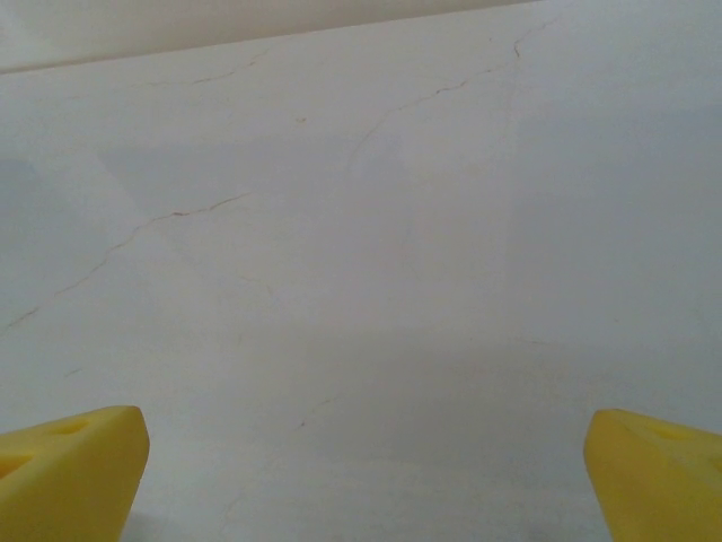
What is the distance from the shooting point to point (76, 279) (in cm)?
25.4

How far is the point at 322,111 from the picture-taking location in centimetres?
31.3

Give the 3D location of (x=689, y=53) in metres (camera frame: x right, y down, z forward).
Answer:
(0.203, -0.133, 0.269)

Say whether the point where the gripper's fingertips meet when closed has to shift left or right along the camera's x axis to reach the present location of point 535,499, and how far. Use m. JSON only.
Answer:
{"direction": "right", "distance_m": 0.056}

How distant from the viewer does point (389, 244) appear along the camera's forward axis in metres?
0.22

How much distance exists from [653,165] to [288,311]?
19.5 centimetres

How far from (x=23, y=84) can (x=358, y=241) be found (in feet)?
1.54

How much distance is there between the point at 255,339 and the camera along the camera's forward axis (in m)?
0.20

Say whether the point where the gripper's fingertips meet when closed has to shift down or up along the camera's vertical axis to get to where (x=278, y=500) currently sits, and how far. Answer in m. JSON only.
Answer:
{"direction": "down", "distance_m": 0.049}

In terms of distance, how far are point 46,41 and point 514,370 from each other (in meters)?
0.59

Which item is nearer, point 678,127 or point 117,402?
point 117,402

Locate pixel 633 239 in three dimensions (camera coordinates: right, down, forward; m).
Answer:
(0.122, -0.014, 0.196)

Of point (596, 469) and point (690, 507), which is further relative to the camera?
point (596, 469)

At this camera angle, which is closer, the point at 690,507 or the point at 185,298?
the point at 690,507

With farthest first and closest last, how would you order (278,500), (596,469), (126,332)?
(126,332) → (278,500) → (596,469)

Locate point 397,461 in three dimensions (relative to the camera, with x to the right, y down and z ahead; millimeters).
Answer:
(14, 68, 159)

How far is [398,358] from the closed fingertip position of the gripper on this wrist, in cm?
9.1

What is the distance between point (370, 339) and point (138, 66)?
0.41 metres

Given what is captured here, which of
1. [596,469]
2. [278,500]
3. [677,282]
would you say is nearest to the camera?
[596,469]

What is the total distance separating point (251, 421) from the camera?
179mm

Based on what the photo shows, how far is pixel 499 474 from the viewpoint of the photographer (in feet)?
0.49

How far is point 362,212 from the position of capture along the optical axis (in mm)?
241

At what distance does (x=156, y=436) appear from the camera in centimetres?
18.3

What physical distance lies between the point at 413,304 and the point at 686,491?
0.14 meters

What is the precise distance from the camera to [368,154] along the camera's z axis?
0.892 ft

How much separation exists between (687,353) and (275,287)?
0.571 feet

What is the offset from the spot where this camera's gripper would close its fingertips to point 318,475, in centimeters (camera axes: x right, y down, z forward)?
(-1.6, 4.1, 6.7)
